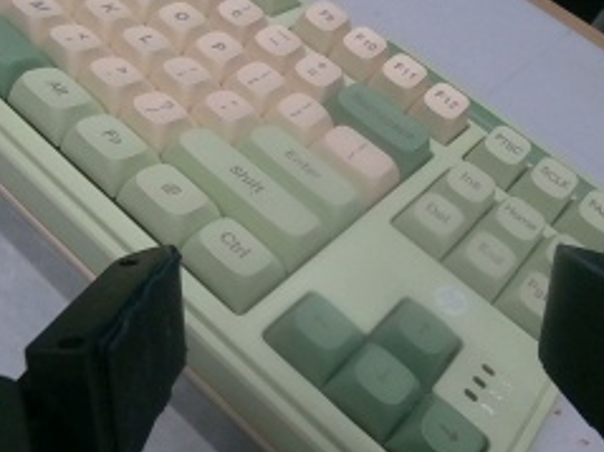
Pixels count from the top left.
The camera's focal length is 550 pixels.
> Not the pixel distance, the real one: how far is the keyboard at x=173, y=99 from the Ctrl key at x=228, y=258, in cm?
Around 5.9 cm, point to point.
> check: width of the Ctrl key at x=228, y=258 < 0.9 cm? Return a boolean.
False
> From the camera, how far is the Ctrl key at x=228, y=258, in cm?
Somewhere near 13.6 cm.
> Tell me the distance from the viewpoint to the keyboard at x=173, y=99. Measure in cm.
I'd estimate 16.3 cm.
